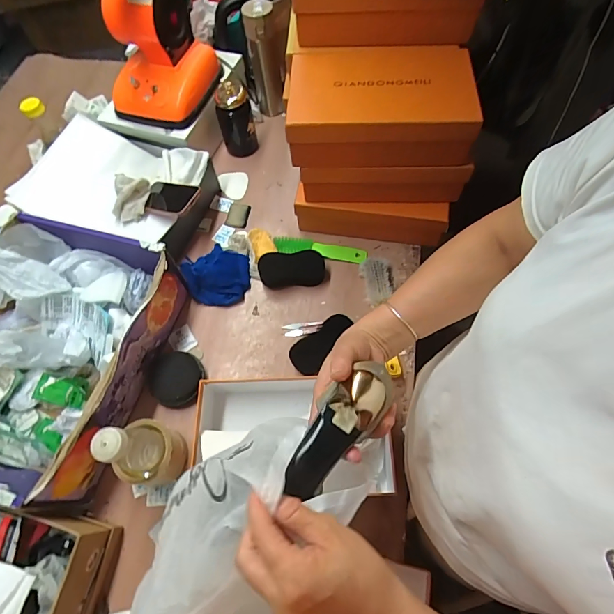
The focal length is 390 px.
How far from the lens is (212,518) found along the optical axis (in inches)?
14.73

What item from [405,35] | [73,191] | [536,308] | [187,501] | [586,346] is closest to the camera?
[586,346]

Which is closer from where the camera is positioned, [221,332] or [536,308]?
[536,308]

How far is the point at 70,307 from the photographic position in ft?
2.289

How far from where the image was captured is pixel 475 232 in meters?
0.445

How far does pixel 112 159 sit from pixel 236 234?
308 mm

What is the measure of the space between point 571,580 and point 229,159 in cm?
92.5

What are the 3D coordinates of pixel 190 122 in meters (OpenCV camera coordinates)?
(-0.246, -0.391, 0.814)

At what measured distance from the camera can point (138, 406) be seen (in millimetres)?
687

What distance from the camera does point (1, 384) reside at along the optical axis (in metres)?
0.673

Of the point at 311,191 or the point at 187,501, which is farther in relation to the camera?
the point at 311,191

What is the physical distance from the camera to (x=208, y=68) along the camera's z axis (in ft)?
2.771

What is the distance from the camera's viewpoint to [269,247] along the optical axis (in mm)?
782

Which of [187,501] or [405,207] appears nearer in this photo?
[187,501]

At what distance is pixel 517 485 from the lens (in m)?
0.273

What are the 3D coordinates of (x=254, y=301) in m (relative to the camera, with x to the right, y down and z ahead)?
(-0.104, -0.012, 0.767)

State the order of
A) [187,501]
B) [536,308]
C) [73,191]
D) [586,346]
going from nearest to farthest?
[586,346] < [536,308] < [187,501] < [73,191]

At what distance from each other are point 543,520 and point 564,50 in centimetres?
101.4

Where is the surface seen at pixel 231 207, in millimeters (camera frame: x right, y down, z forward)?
(-166, -221, 858)

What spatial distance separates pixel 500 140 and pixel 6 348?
3.731ft

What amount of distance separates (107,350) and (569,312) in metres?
0.643

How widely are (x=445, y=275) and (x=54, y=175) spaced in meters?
0.761

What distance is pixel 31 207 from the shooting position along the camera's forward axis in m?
0.747
